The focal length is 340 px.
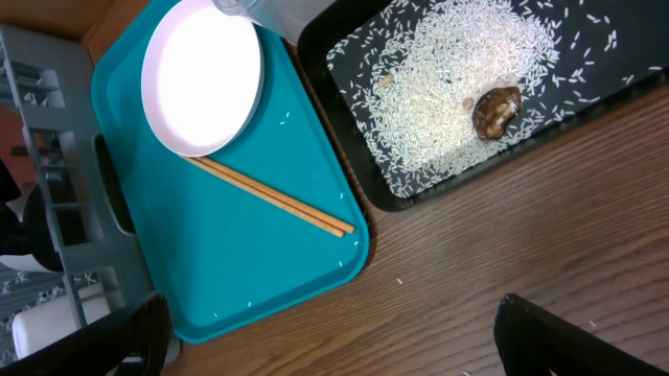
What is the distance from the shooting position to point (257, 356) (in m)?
0.39

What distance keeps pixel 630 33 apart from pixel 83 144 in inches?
23.09

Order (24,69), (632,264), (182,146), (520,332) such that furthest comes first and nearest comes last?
(24,69) → (182,146) → (632,264) → (520,332)

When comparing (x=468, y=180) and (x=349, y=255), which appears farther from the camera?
(x=349, y=255)

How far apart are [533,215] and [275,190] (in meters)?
0.24

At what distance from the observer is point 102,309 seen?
395mm

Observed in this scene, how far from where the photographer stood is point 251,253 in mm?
386

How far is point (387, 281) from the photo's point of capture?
32.1 cm

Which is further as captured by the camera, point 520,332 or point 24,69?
point 24,69

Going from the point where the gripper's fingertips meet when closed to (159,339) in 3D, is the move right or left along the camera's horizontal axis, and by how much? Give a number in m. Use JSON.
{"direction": "left", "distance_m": 0.046}

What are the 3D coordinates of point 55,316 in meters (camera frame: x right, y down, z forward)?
(-0.309, 0.146, 0.377)

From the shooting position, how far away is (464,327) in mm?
292

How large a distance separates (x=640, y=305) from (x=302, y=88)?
1.066ft

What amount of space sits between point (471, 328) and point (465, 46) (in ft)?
0.78

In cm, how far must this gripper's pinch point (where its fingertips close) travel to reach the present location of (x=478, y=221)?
22.6

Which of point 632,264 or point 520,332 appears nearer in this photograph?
point 520,332

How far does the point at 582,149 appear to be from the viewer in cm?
25.1

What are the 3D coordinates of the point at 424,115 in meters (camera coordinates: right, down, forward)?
(0.082, -0.063, 0.298)

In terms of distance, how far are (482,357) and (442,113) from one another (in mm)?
211

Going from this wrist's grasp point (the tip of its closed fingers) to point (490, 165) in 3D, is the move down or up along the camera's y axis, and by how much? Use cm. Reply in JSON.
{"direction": "up", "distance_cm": 5.2}

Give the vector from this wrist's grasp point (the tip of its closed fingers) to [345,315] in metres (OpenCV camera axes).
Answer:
(0.014, 0.095, 0.246)

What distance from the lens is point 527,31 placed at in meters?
0.26

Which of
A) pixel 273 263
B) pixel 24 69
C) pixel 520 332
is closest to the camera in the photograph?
pixel 520 332

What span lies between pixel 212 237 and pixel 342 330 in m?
0.19

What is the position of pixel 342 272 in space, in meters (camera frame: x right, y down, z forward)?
(0.010, 0.084, 0.333)

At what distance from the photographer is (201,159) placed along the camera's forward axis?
409 mm

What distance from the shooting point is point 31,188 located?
0.40 meters
